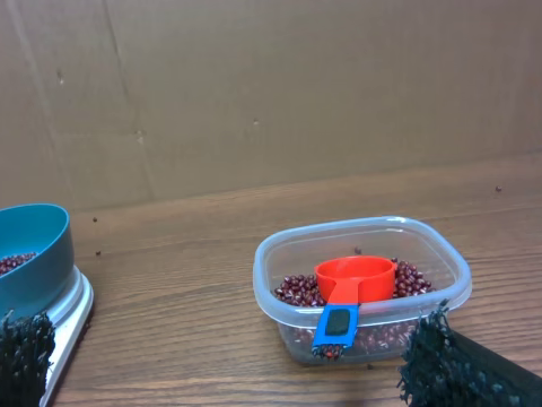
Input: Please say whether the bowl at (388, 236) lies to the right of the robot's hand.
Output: yes
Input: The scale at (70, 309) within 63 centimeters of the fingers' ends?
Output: yes
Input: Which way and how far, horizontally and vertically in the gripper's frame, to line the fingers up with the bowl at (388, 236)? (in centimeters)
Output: 14.2 to the right, then 9.8 down
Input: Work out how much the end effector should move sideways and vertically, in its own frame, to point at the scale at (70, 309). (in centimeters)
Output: 16.3 to the left, then 17.5 down
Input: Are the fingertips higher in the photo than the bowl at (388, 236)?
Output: no
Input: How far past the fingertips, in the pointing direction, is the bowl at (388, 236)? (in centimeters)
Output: 22.3
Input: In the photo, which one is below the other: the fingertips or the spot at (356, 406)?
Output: the spot at (356, 406)
